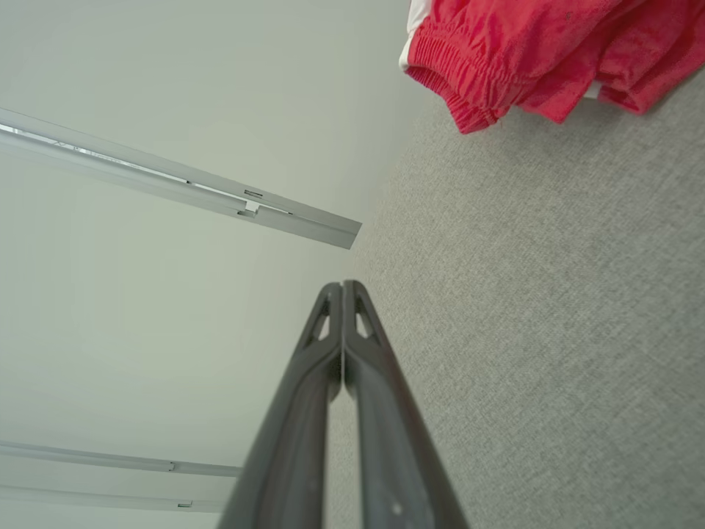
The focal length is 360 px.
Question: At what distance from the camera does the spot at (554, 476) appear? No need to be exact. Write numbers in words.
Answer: six inches

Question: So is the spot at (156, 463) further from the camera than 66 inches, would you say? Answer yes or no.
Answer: no

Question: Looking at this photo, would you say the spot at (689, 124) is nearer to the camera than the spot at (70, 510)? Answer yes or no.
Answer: yes

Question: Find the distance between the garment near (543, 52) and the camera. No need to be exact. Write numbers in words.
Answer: six inches

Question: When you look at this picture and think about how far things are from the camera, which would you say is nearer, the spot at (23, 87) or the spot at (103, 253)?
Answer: the spot at (23, 87)

